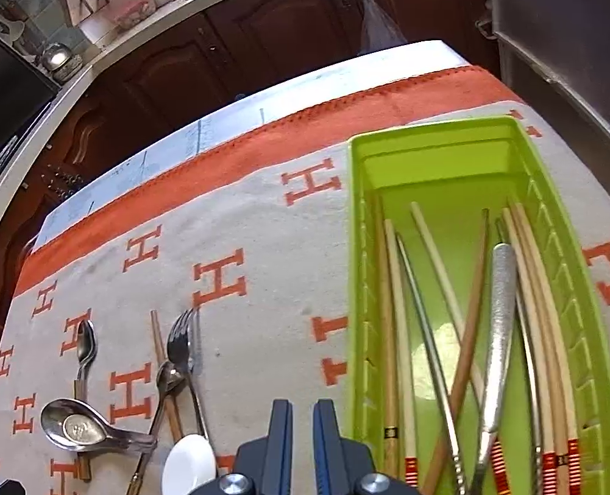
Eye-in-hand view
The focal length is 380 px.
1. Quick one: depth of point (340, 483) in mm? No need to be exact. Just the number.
71
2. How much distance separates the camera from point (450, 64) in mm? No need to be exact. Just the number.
360
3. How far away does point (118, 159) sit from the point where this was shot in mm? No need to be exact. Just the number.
905
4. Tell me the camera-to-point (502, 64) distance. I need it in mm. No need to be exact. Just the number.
894
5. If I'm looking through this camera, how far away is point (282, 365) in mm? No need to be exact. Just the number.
213
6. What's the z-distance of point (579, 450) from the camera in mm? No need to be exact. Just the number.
118
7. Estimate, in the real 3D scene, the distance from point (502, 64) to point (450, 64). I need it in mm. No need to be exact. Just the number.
761
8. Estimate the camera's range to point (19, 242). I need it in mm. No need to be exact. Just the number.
543
